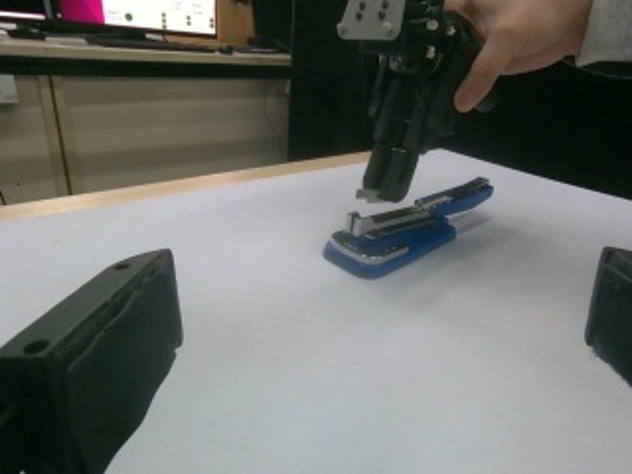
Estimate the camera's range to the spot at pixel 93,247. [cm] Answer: 33.8
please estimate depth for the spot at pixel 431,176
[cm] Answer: 60.4
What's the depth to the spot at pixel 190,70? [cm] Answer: 138.1
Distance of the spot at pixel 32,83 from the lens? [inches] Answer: 48.8
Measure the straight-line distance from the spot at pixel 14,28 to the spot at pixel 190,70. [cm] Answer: 49.8
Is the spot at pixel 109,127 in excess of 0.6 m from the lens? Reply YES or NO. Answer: YES
